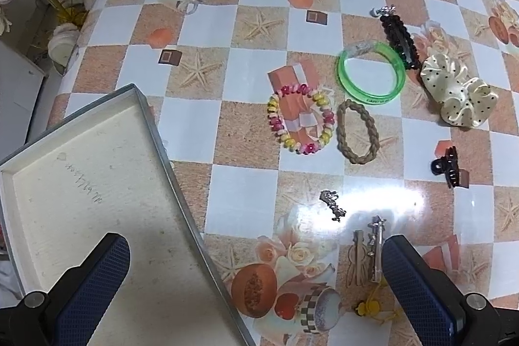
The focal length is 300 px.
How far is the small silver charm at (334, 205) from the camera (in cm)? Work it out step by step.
True span ≈ 3.1 cm
Edge pixels: (324, 190), (342, 217)
Span in pixels = √((342 - 324)² + (217 - 190)²) = 32 px
Distance from the camera = focal length × true span / span in pixels = 300 × 3.1 / 32 = 29.1 cm
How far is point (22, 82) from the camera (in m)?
0.822
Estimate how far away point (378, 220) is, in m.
0.266
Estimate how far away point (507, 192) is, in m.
0.263
